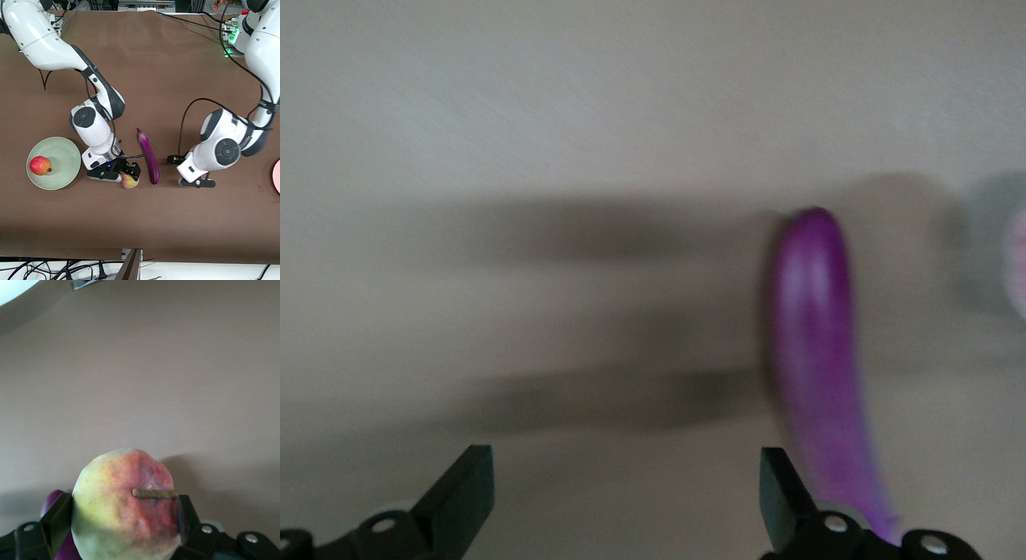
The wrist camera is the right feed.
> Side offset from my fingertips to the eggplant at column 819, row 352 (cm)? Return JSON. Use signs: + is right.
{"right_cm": 8.1}
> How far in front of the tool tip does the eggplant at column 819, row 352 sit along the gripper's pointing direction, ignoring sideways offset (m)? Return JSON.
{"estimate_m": 0.035}
